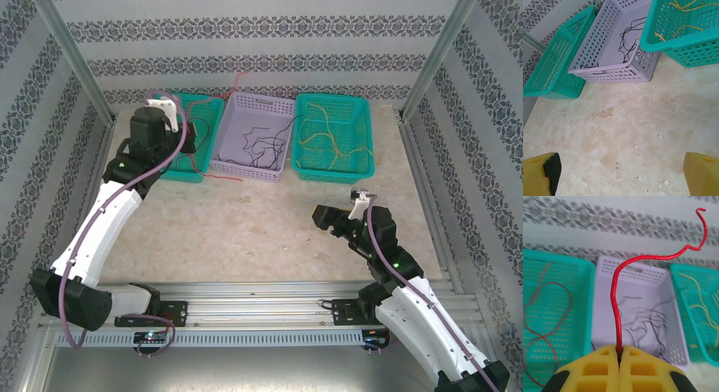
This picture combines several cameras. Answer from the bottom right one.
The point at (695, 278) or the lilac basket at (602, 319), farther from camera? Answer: point at (695, 278)
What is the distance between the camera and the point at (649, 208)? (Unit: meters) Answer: 0.442
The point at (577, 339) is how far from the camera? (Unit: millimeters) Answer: 383
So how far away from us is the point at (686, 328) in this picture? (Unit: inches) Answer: 17.8
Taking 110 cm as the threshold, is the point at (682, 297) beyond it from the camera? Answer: no
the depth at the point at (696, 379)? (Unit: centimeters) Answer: 44.3
